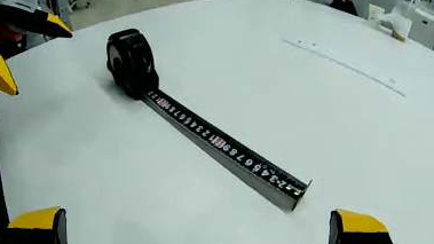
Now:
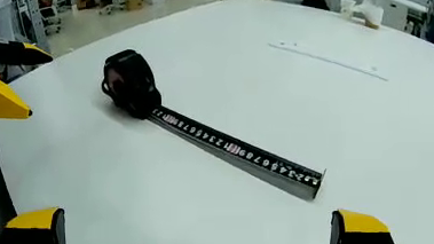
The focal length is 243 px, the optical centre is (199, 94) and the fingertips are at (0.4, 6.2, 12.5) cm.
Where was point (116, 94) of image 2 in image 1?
[115, 71]
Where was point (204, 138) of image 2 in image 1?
[192, 126]
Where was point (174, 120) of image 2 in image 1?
[166, 105]
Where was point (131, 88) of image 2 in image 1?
[128, 67]
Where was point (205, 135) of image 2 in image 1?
[193, 124]
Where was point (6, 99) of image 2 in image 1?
[0, 76]
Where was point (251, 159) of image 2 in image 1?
[234, 156]
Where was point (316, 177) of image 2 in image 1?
[299, 187]
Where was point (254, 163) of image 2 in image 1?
[236, 161]
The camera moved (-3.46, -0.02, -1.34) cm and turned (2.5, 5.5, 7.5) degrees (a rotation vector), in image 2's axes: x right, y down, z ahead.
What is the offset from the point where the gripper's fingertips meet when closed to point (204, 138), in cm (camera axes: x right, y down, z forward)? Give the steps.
Same point in image 1: (192, 126)
Lens distortion: small
Without the rotation = (192, 126) rotated by (-2.5, -5.5, -7.5) degrees = (173, 139)
Disparity in x = 173 − 204 = -31 px
Pixels from centre = 173 − 199 = -26 px
Depth = (focal length × move right − pixels from centre × move ahead) / disparity = (243 × (-3.46) − (-26) × (-1.34)) / (-31) = (-840.78 − 34.84) / (-31) = -875.62 / (-31) = 28.2 cm
Right of the camera = (x − centre x) × depth / focal length = (204 − 199) × 28.2 / 243 = 0.6 cm
Down from the camera = (y − centre y) × depth / focal length = (138 − 94) × 28.2 / 243 = 5.1 cm
From the fingertips = (right, down, depth) − fingertips = (0.6, 5.1, 28.2) − (0.4, 6.2, 12.5) = (0.2, -1.1, 15.7) cm
Is that point where the fingertips would close? no
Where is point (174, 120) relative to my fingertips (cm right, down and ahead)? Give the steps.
Same point in image 1: (166, 105)
Lens distortion: small
Without the rotation = (166, 105) rotated by (-2.5, -5.5, -7.5) degrees = (144, 122)
Disparity in x = 144 − 174 = -30 px
Pixels from centre = 144 − 199 = -55 px
Depth = (focal length × move right − pixels from centre × move ahead) / disparity = (243 × (-3.46) − (-55) × (-1.34)) / (-30) = (-840.78 − 73.7) / (-30) = -914.48 / (-30) = 30.5 cm
Right of the camera = (x − centre x) × depth / focal length = (174 − 199) × 30.5 / 243 = -3.1 cm
Down from the camera = (y − centre y) × depth / focal length = (120 − 94) × 30.5 / 243 = 3.3 cm
From the fingertips = (right, down, depth) − fingertips = (-3.1, 3.3, 30.5) − (0.4, 6.2, 12.5) = (-3.5, -2.9, 18.0) cm
Is that point where the fingertips would close? no
